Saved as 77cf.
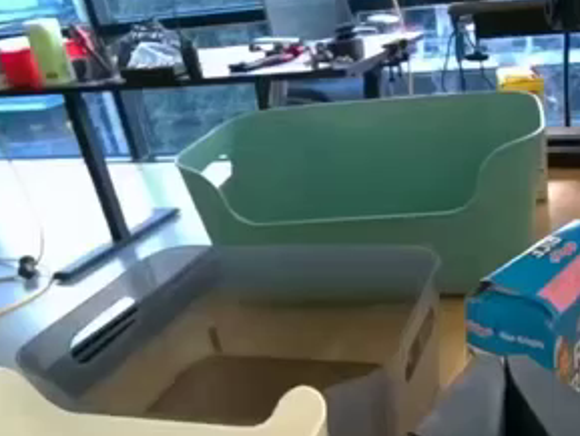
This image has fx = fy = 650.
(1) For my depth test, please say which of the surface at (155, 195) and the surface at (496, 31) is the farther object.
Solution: The surface at (155, 195).
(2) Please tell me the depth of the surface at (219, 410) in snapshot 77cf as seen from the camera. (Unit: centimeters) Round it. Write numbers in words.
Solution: Forty-one centimetres.
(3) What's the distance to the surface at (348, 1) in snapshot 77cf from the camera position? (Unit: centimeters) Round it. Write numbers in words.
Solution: Three hundred forty-six centimetres.
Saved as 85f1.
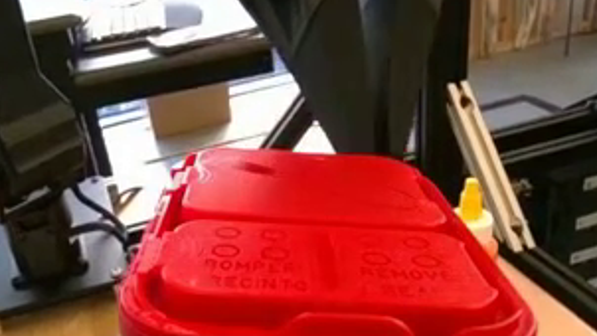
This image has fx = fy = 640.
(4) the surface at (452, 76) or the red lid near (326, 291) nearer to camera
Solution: The red lid near (326, 291).
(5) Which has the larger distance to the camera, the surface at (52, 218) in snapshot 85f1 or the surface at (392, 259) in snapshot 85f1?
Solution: The surface at (52, 218) in snapshot 85f1.
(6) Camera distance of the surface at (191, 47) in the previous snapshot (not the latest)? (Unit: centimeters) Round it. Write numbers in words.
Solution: Two hundred thirty-four centimetres.
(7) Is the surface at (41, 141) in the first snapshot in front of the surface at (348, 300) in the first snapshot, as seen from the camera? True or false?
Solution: False.
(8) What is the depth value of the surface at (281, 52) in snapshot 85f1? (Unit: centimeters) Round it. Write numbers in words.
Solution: Seventeen centimetres.
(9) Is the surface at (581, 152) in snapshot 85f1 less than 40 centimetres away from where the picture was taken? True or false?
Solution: False.
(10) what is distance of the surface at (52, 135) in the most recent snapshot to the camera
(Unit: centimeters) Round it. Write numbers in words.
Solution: Forty-six centimetres.
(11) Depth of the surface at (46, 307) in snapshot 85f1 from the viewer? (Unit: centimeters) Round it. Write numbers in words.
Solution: Forty-nine centimetres.
